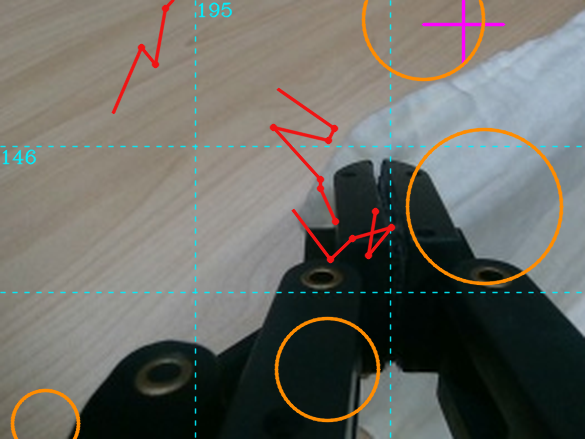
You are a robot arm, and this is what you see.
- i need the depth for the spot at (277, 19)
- about 27.5 centimetres
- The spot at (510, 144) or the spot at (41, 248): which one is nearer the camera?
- the spot at (510, 144)
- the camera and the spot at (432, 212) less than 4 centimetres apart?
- nope
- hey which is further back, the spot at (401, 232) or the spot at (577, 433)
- the spot at (401, 232)
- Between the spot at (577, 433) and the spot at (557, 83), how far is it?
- about 11.1 centimetres
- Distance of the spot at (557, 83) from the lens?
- about 12.7 centimetres
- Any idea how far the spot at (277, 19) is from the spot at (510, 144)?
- about 19.0 centimetres
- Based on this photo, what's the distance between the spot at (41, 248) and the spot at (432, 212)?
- about 18.7 centimetres
